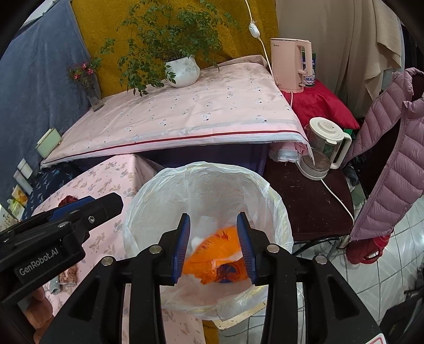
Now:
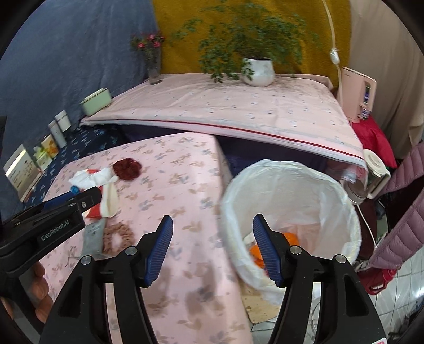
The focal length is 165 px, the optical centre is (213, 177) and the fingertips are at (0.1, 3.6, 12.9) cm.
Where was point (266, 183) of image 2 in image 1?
[178, 191]
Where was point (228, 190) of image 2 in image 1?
[129, 211]
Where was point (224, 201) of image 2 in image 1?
[124, 223]
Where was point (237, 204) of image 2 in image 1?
[145, 222]
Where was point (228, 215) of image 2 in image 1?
[126, 237]
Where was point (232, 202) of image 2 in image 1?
[131, 223]
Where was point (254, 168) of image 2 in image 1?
[153, 182]
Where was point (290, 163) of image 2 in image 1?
[195, 164]
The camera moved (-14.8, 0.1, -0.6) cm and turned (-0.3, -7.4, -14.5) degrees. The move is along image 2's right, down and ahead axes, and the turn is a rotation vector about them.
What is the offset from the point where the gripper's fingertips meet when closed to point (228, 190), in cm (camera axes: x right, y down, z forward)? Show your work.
Match in image 1: (129, 211)
Lens distortion: too large to triangulate
Estimated depth ≈ 27.6 cm
Right of the camera ≈ 2.7 cm
Down from the camera ≈ 2.2 cm
From the fingertips = (right, down, depth) − fingertips = (2.7, 2.2, 27.6) − (0.1, 3.6, 12.9) = (2.6, -1.4, 14.7) cm
If I closed now, would that point be between the fingertips? no
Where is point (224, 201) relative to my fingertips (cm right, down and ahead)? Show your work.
Match in image 1: (124, 223)
Lens distortion: too large to triangulate
Estimated depth ≈ 26.3 cm
Right of the camera = (x − centre x) × depth / focal length = (224 − 213) × 26.3 / 165 = 1.8 cm
Down from the camera = (y − centre y) × depth / focal length = (201 − 177) × 26.3 / 165 = 3.8 cm
From the fingertips = (right, down, depth) − fingertips = (1.8, 3.8, 26.3) − (0.1, 3.6, 12.9) = (1.7, 0.2, 13.4) cm
If I closed now, would that point be between the fingertips? no
